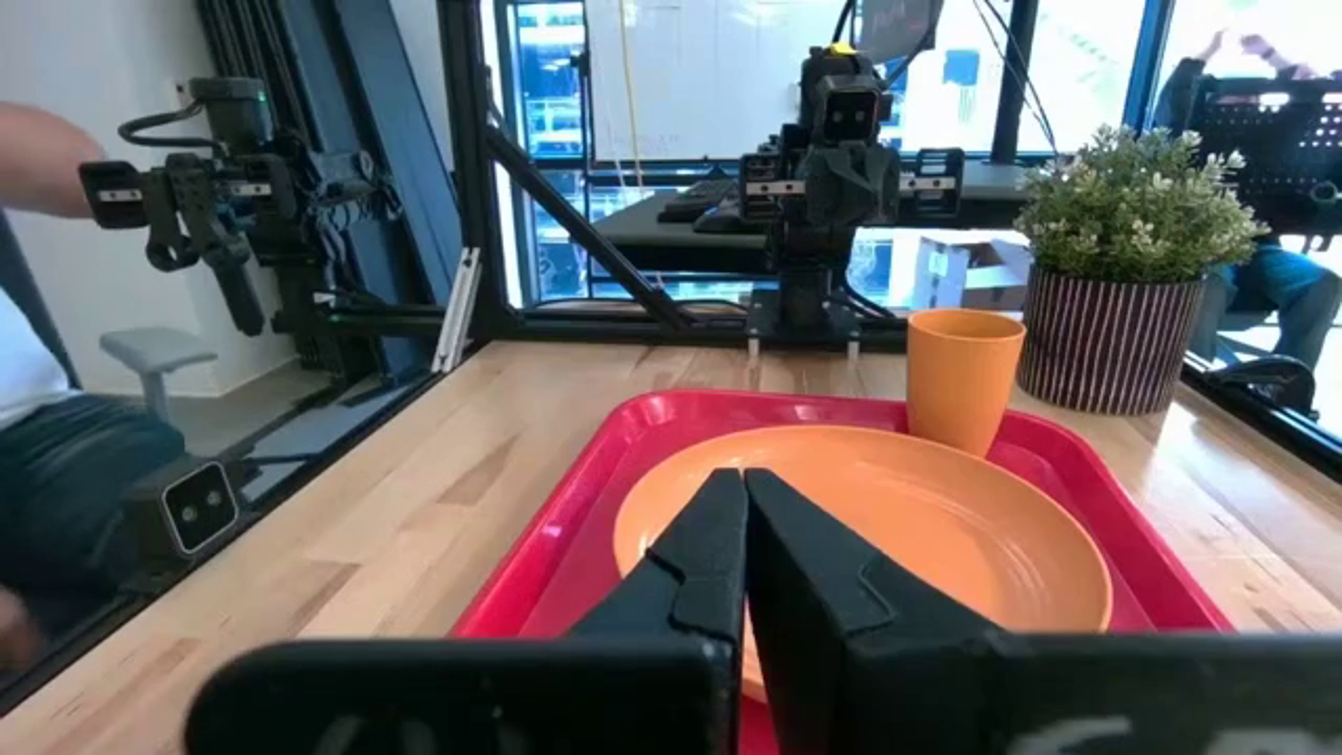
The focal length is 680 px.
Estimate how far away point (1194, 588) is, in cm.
33.4
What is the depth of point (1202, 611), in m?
0.320
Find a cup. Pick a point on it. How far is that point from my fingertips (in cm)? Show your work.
Where the fingertips would meet: pixel (745, 497), depth ≈ 10.9 cm
Cup: pixel (963, 378), depth ≈ 46.6 cm
Ahead = object depth - fingertip depth = 46.6 - 10.9 = 35.7 cm
Right of the fingertips ≈ 18.4 cm
Down from the fingertips ≈ -2.0 cm
Straight-line distance = √(ahead² + right² + down²) = √(35.7² + 18.4² + (-2.0)²) = 40.2 cm
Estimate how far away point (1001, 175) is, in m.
1.128
